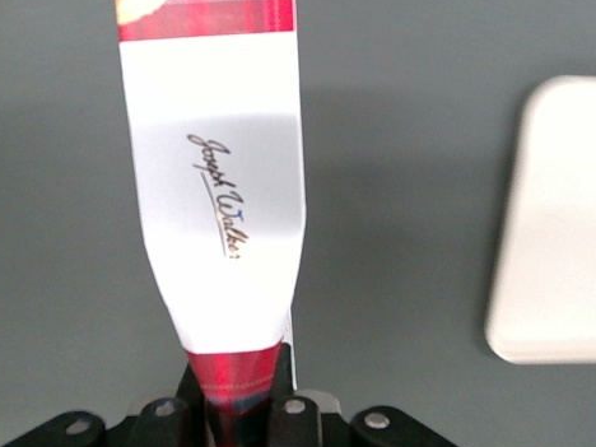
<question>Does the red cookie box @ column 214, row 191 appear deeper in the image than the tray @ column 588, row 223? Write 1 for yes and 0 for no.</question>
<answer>0</answer>
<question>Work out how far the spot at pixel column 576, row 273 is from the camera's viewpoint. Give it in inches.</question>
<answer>The depth is 17.1 in.</answer>
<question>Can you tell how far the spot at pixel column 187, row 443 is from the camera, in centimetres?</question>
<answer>The spot at pixel column 187, row 443 sits about 11.2 cm away.</answer>
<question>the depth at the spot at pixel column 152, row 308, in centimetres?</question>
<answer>38.7 cm from the camera.</answer>
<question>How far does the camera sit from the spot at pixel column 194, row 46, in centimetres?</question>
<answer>9.3 cm or so.</answer>
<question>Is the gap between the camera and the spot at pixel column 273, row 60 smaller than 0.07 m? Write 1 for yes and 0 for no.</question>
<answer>0</answer>
